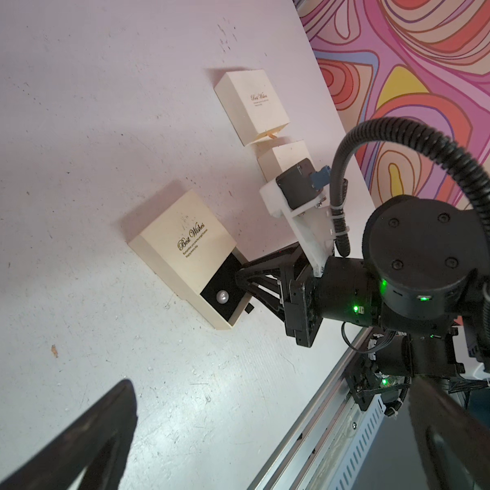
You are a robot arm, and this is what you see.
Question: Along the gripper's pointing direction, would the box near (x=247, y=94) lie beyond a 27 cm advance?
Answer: yes

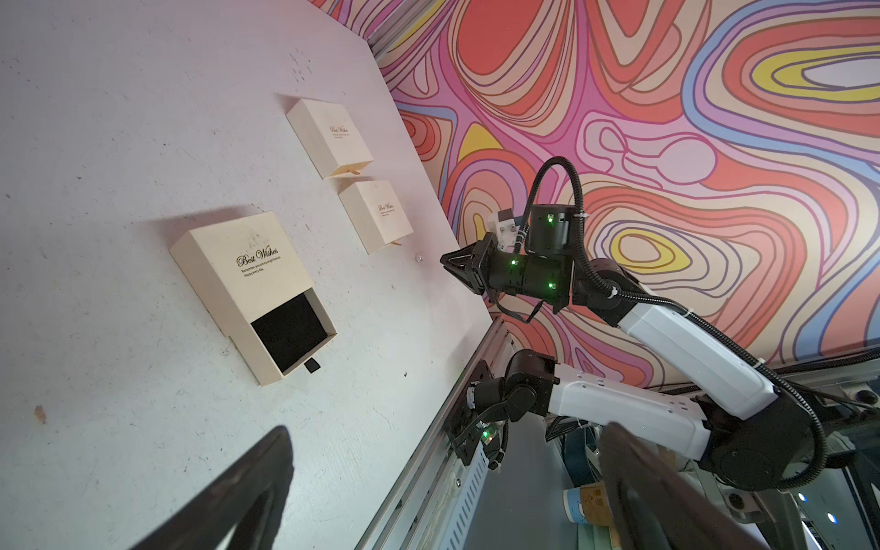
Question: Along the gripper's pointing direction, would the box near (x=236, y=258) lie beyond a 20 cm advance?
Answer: no

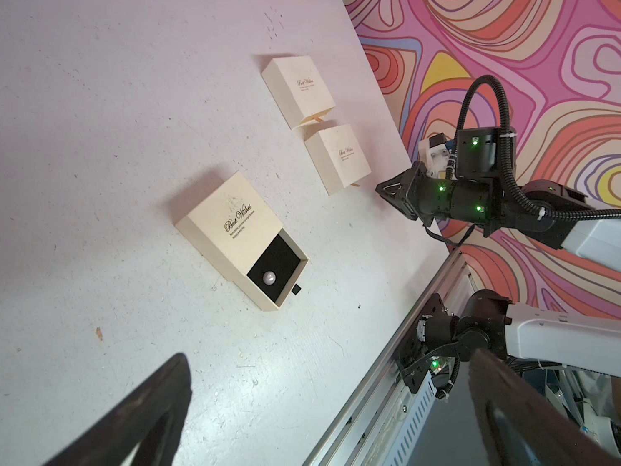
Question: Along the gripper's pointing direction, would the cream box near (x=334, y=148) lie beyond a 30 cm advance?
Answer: yes

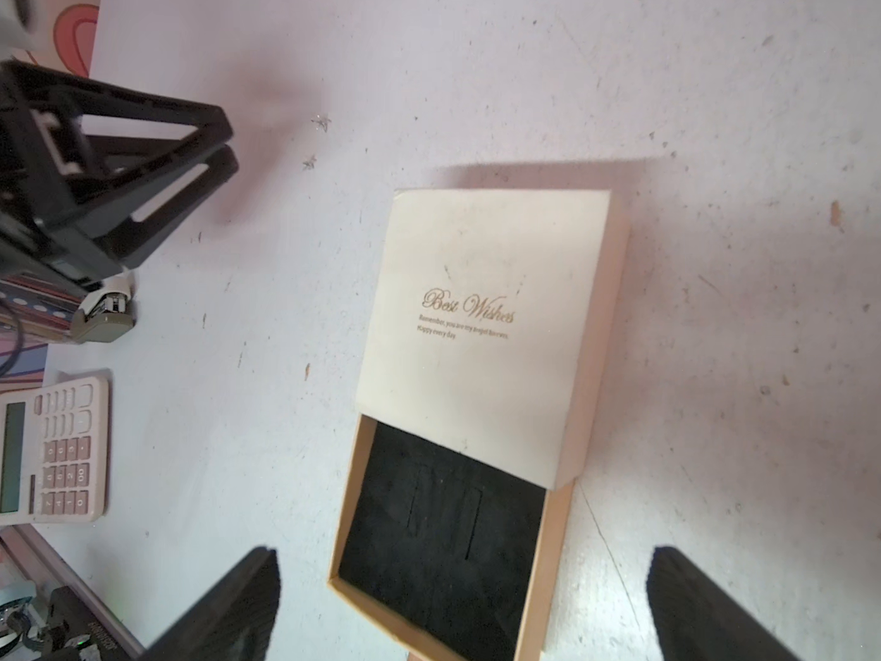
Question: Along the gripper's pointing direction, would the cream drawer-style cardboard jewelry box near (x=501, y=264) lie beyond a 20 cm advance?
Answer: no

